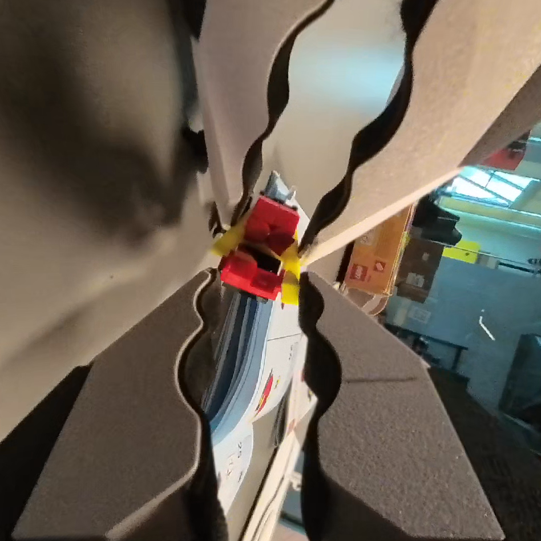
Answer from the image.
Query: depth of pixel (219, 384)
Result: about 21 centimetres
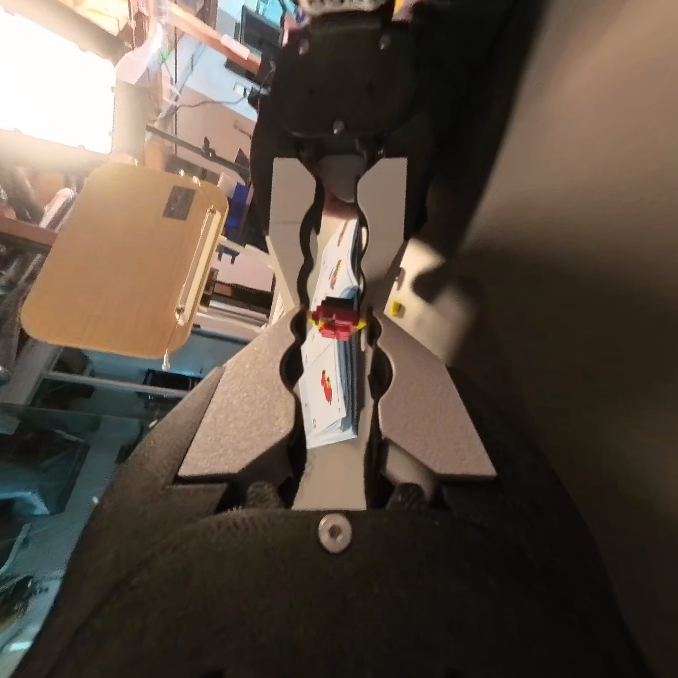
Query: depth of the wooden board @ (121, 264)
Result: about 47 centimetres
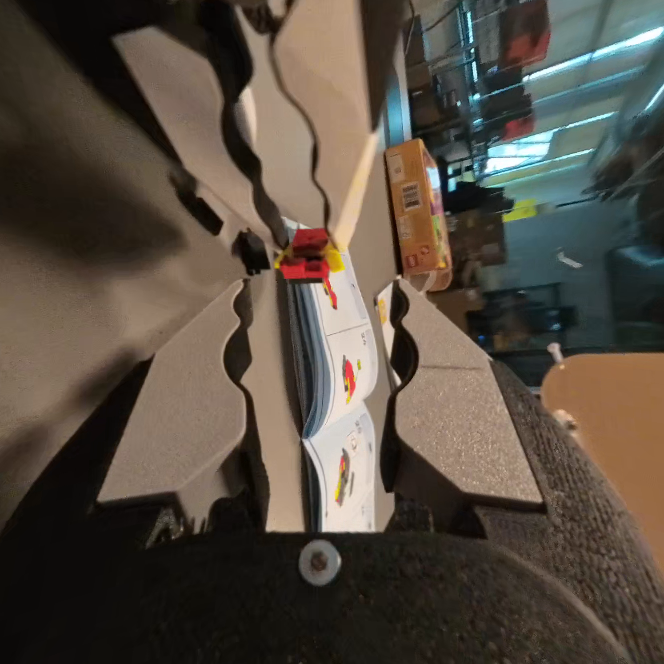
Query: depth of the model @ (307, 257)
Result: about 17 centimetres
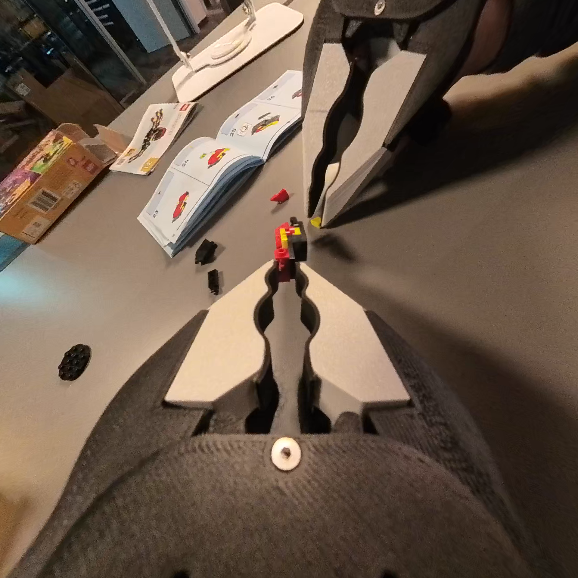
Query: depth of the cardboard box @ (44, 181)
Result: about 34 centimetres
